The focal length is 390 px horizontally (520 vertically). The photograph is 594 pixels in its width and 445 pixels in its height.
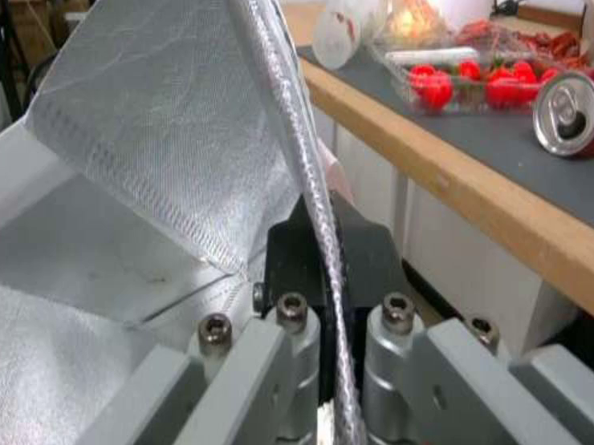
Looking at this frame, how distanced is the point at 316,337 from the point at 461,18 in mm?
597

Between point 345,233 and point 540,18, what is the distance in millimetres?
871

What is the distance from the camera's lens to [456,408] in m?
0.07

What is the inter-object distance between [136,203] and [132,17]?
0.07m

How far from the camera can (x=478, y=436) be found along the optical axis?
7.0 cm

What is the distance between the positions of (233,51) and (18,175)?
0.11m

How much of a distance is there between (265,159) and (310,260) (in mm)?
103

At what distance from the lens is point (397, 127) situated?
371mm

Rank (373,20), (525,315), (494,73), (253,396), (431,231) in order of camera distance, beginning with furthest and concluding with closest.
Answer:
(431,231) > (525,315) > (373,20) > (494,73) > (253,396)

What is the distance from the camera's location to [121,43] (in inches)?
6.48

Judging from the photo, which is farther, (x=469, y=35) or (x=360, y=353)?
(x=469, y=35)

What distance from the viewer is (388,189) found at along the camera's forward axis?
1.38 meters

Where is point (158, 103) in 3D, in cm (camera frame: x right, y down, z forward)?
(-6.6, -4.3, 18.3)

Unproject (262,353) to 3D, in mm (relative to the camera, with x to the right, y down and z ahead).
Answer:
(-7, 20, 79)

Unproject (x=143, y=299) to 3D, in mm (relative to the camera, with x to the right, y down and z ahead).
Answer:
(-92, 34, 233)

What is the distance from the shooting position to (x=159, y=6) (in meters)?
0.16

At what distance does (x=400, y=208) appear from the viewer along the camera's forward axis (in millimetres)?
1258

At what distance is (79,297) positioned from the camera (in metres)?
0.22

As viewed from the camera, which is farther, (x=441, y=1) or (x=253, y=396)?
(x=441, y=1)

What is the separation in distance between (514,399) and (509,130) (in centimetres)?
35.3

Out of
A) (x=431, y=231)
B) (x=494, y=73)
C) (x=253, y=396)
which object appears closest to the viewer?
(x=253, y=396)

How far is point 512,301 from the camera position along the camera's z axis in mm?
1036

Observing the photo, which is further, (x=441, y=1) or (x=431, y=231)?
(x=431, y=231)
